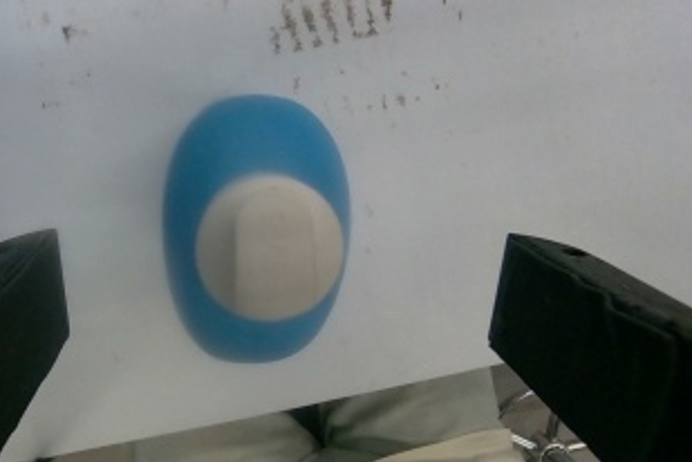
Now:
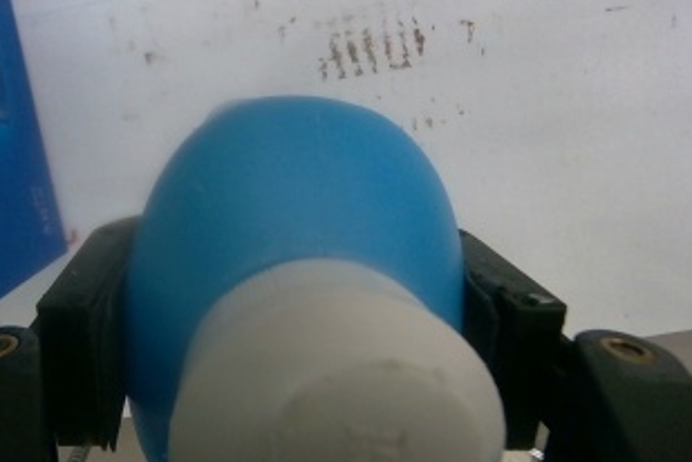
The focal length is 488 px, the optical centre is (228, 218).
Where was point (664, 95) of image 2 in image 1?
[663, 60]
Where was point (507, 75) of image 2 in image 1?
[488, 41]
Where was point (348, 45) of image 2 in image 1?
[303, 11]
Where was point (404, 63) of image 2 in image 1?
[369, 31]
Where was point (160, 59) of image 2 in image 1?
[81, 33]
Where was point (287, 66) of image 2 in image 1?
[233, 37]
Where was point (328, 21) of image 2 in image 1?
out of view
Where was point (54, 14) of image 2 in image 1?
out of view
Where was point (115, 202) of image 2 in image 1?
[37, 206]
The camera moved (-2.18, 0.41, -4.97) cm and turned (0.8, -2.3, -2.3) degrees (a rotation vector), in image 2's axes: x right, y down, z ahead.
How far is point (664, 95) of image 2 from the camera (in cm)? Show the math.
Match in image 1: (663, 60)
Lens distortion: small
Corrected for the turn = (663, 60) rotated by (-0.8, 2.3, 2.3) degrees = (704, 80)
Shift in x = 704 - 664 = 40 px
Pixels from centre = 704 - 228 = 476 px
Depth = (focal length * move right - pixels from centre * move ahead) / shift = (488 * (-2.18) - 476 * (-4.97)) / 40 = (-1063.84 - (-2365.72)) / 40 = 1301.88 / 40 = 32.5 cm
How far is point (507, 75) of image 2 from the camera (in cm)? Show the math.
Match in image 1: (488, 41)
Lens distortion: small
Corrected for the turn = (488, 41) rotated by (-0.8, 2.3, 2.3) degrees = (519, 56)
Shift in y = 56 - 75 = -19 px
Pixels from centre = 56 - 218 = -162 px
Depth = (focal length * move down - pixels from centre * move ahead) / shift = (488 * 0.41 - (-162) * (-4.97)) / (-19) = (200.08 - 805.14) / (-19) = -605.06 / (-19) = 31.8 cm
